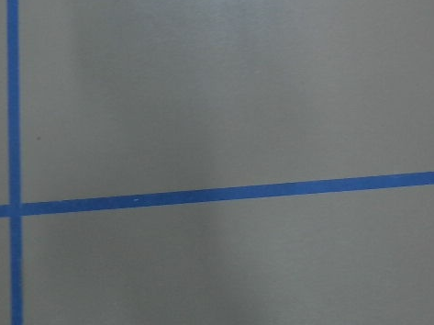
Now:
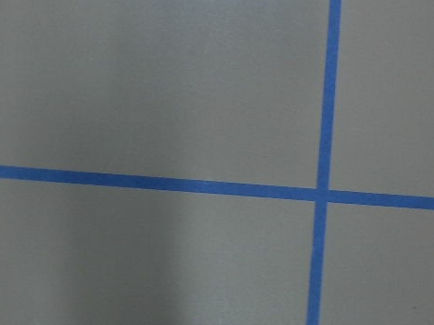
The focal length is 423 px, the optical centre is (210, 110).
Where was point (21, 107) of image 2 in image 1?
[213, 129]
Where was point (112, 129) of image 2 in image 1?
[307, 136]
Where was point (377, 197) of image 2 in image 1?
out of view
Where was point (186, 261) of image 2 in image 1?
[408, 257]
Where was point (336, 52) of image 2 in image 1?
out of view
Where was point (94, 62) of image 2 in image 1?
[277, 73]
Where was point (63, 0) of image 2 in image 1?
[234, 16]
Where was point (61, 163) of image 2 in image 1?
[263, 179]
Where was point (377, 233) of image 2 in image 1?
out of view
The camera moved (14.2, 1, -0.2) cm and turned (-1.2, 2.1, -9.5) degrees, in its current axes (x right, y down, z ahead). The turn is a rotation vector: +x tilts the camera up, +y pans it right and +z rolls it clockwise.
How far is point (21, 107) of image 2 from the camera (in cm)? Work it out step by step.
In image 1: (213, 129)
Lens distortion: small
Corrected for the turn = (213, 129) rotated by (1.2, -2.1, 9.5) degrees = (195, 119)
Parallax in x = 195 - 21 = 174 px
Pixels from centre = 195 - 210 = -15 px
Depth = (focal length × move right - pixels from centre × move ahead) / parallax = (423 × 14.2 - (-15) × (-0.2)) / 174 = (6006.6 - 3) / 174 = 6003.6 / 174 = 34.5 cm
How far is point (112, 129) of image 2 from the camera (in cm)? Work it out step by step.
In image 1: (307, 136)
Lens distortion: small
Corrected for the turn = (307, 136) rotated by (1.2, -2.1, 9.5) degrees = (286, 141)
Parallax in x = 286 - 112 = 174 px
Pixels from centre = 286 - 210 = 76 px
Depth = (focal length × move right - pixels from centre × move ahead) / parallax = (423 × 14.2 - 76 × (-0.2)) / 174 = (6006.6 - (-15.2)) / 174 = 6021.8 / 174 = 34.6 cm
